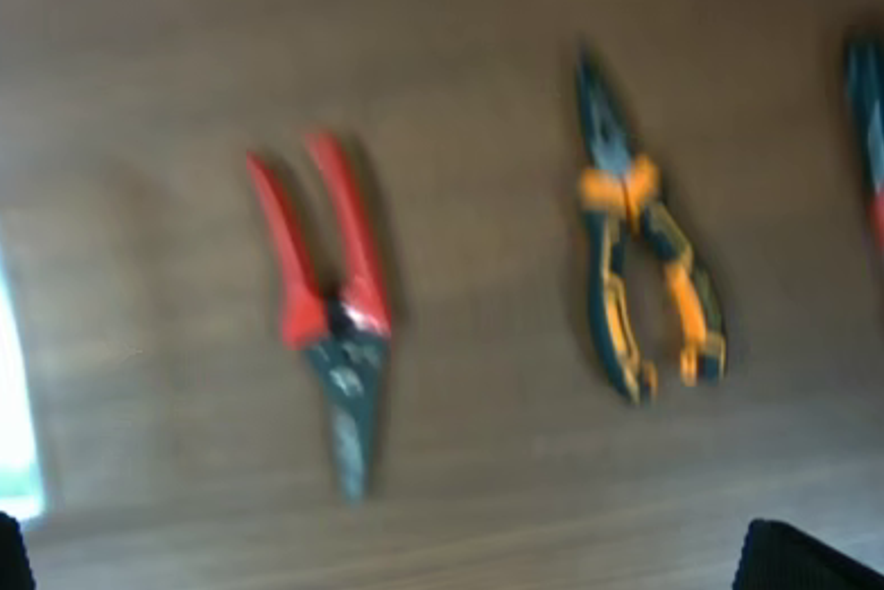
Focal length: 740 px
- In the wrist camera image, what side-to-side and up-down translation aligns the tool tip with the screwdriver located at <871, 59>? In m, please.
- Move 0.221 m to the right and 0.027 m up to align with the screwdriver located at <871, 59>.
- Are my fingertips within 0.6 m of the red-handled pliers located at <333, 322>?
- Yes.
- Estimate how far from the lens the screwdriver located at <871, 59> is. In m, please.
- I'd estimate 0.333 m.
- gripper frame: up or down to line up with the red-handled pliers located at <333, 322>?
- To aim directly at the red-handled pliers located at <333, 322>, the end effector must shift, in its own frame, down.
